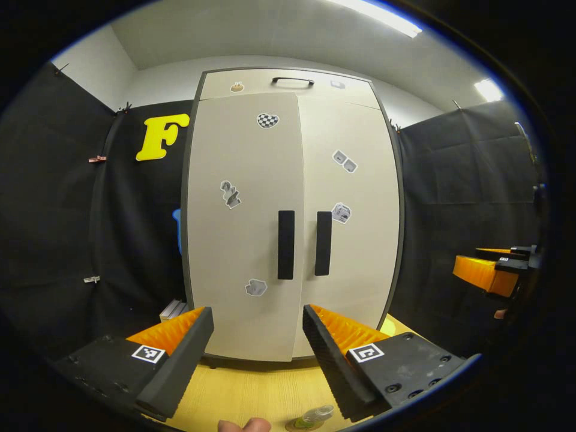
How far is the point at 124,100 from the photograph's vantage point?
0.70 meters

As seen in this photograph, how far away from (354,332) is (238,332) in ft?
1.26

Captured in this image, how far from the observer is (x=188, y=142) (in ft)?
1.25

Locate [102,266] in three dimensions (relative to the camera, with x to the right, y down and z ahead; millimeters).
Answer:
(-936, 299, 606)

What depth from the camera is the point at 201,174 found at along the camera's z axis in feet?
1.23

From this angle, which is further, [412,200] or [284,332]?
[412,200]

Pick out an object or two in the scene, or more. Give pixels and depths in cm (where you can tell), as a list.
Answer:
- bottle (315, 413)
- table (246, 390)
- cabinet (288, 216): 32.1 cm

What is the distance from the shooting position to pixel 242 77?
0.41 metres

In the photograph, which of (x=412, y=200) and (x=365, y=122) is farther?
(x=412, y=200)

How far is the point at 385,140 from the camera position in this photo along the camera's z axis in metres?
0.40

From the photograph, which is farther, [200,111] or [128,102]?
[128,102]

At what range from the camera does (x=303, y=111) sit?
38.3 centimetres

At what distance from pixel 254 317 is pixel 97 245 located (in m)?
0.92

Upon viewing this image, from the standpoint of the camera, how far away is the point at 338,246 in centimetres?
38.2

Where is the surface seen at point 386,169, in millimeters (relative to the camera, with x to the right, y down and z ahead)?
(237, -123, 403)

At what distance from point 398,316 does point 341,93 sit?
142.3 centimetres

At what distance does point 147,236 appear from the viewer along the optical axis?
76.2 cm

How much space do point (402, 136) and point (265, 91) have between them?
4.041ft
